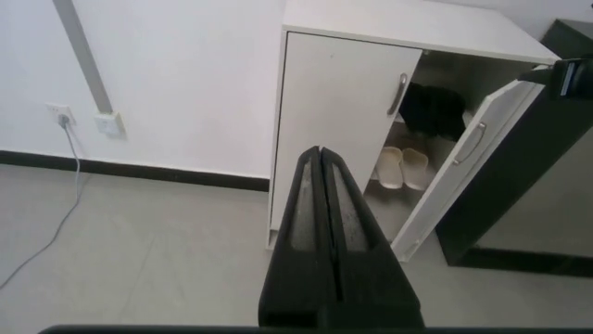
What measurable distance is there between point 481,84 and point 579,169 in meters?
0.259

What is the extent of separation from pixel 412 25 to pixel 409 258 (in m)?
0.644

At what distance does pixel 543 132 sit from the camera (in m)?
0.611

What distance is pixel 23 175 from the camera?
94.8cm

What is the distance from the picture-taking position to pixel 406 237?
72.8 centimetres

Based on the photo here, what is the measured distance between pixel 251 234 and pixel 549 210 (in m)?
0.753

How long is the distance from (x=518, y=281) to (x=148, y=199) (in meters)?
1.138

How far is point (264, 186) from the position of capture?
99.2cm

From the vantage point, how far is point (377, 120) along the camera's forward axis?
524 millimetres

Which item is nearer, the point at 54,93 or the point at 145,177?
the point at 54,93

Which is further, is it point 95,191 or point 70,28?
point 95,191

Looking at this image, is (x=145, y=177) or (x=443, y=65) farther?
(x=145, y=177)

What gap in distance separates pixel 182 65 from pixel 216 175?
365mm

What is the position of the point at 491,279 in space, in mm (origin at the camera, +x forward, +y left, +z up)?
(889, -578, -322)

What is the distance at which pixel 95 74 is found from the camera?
730 mm

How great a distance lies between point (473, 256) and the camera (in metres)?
0.874

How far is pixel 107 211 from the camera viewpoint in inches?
35.36

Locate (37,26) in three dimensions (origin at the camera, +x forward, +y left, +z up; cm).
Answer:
(66.1, 55.7, 31.1)

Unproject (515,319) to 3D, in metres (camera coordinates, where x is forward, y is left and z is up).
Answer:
(0.824, -0.601, -0.407)

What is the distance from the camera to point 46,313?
0.711 meters

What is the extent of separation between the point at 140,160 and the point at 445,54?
2.886 feet
